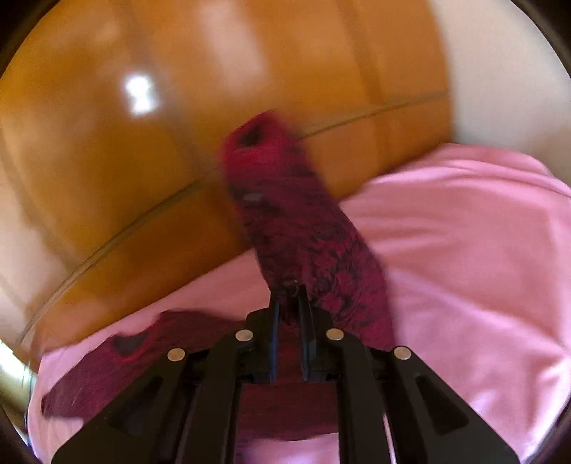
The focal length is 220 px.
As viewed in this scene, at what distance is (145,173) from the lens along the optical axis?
0.30 metres

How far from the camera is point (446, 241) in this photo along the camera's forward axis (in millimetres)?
251

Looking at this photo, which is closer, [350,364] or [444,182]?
[350,364]

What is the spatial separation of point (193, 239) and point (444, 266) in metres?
0.42

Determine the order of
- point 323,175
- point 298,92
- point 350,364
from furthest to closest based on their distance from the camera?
point 323,175 > point 298,92 > point 350,364

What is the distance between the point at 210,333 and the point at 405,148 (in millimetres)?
566

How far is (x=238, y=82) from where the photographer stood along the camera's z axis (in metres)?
0.28

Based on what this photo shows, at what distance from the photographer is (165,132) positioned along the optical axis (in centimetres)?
28.2

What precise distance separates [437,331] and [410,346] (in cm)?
3.5

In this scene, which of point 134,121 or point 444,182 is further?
point 444,182

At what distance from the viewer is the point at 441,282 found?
0.21 metres

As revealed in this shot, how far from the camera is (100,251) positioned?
0.33 m

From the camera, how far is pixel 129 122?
0.809 feet

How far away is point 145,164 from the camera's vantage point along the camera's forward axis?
0.29m

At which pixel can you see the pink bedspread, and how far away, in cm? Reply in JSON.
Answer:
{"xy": [463, 250], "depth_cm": 22.8}

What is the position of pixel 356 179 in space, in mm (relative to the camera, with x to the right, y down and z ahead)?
(158, -134, 457)

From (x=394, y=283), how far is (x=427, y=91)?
0.49 meters

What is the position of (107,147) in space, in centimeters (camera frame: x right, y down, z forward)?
(-29.1, -15.1, 25.0)
